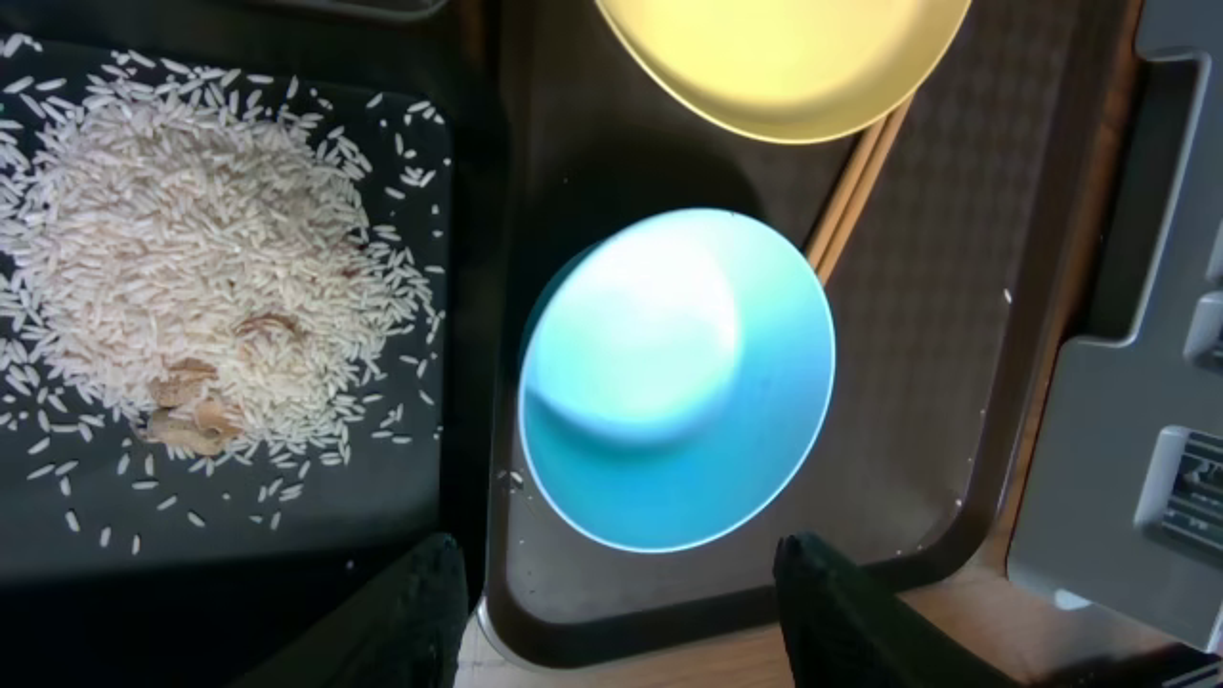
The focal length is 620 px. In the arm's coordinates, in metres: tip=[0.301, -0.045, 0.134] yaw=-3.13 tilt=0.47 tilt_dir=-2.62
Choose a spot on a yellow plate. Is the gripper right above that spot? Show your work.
Yellow plate: at (792, 69)
Spot straight below the gripper: (455, 358)
Offset right in the picture: about 0.136 m
Offset up in the picture: about 0.105 m
Picture right, in the arm's axes = (cos(yaw), sin(yaw)) = (cos(-3.13), sin(-3.13)) = (-1.000, -0.012)
Picture up, in the arm's axes = (-sin(yaw), cos(yaw)) = (0.012, -1.000)
Move = offset right * picture right + offset up * picture up = 0.136 * (-1.000, -0.012) + 0.105 * (0.012, -1.000) = (-0.135, -0.107) m
New position = tip + move = (0.301, -0.045) + (-0.135, -0.107) = (0.166, -0.152) m
Length of the move = sqrt((-0.135)^2 + (-0.107)^2) = 0.172 m
Lined up (within 0.02 m)? 0.172 >= 0.02, so no
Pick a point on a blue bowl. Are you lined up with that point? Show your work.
Blue bowl: at (681, 356)
Spot straight below the gripper: (455, 358)
Offset right in the picture: about 0.091 m
Offset up in the picture: about -0.008 m
Picture right, in the arm's axes = (cos(yaw), sin(yaw)) = (cos(-3.13), sin(-3.13)) = (-1.000, -0.012)
Picture up, in the arm's axes = (-sin(yaw), cos(yaw)) = (0.012, -1.000)
Move = offset right * picture right + offset up * picture up = 0.091 * (-1.000, -0.012) + (-0.008) * (0.012, -1.000) = (-0.091, 0.007) m
New position = tip + move = (0.301, -0.045) + (-0.091, 0.007) = (0.210, -0.038) m
Length of the move = sqrt((-0.091)^2 + 0.007^2) = 0.091 m
Lined up (within 0.02 m)? 0.091 >= 0.02, so no
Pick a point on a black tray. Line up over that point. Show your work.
Black tray: at (941, 289)
Spot straight below the gripper: (455, 358)
Offset right in the picture: about 0.241 m
Offset up in the picture: about 0.012 m
Picture right, in the arm's axes = (cos(yaw), sin(yaw)) = (cos(-3.13), sin(-3.13)) = (-1.000, -0.012)
Picture up, in the arm's axes = (-sin(yaw), cos(yaw)) = (0.012, -1.000)
Move = offset right * picture right + offset up * picture up = 0.241 * (-1.000, -0.012) + 0.012 * (0.012, -1.000) = (-0.241, -0.015) m
New position = tip + move = (0.301, -0.045) + (-0.241, -0.015) = (0.060, -0.060) m
Length of the move = sqrt((-0.241)^2 + (-0.015)^2) = 0.241 m
Lined up before moving (within 0.02 m)? 0.241 >= 0.02, so no
